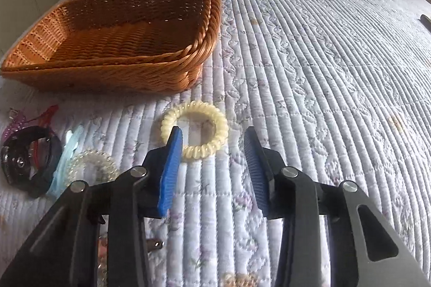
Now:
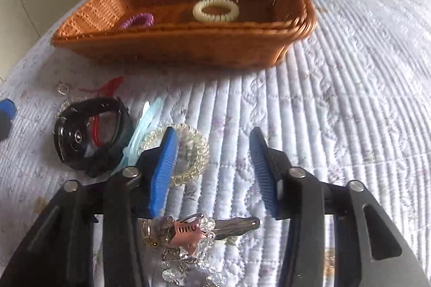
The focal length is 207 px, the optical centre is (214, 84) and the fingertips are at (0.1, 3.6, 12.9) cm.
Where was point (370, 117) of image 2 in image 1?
[290, 139]
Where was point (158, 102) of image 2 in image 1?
[80, 130]
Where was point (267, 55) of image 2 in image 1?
[172, 82]
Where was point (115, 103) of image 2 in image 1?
[47, 131]
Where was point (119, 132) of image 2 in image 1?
[49, 158]
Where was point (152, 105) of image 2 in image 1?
[75, 133]
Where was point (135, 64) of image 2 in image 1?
[69, 91]
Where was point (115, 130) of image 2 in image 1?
[47, 156]
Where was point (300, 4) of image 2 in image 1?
[203, 27]
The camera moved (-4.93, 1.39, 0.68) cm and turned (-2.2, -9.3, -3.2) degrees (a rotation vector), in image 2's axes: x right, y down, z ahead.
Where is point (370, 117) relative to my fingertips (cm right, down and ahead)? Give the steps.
Match in image 1: (290, 139)
Lens distortion: too large to triangulate
Depth by eye ≈ 13.7 cm
Right of the camera ≈ 13.3 cm
Down from the camera ≈ 2.8 cm
Offset = (right, down, depth) - fingertips = (13.3, 2.8, 13.7) - (0.1, 3.6, 12.9) = (13.2, -0.8, 0.8) cm
Would closing now pinch that exact spot? no
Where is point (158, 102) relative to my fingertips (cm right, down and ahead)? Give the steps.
Match in image 1: (80, 130)
Lens distortion: too large to triangulate
Depth by eye ≈ 16.4 cm
Right of the camera = (x - centre x) × depth / focal length = (158 - 214) × 16.4 / 207 = -4.4 cm
Down from the camera = (y - centre y) × depth / focal length = (102 - 84) × 16.4 / 207 = 1.4 cm
Offset = (right, down, depth) - fingertips = (-4.4, 1.4, 16.4) - (0.1, 3.6, 12.9) = (-4.5, -2.2, 3.5) cm
Would closing now pinch that exact spot? no
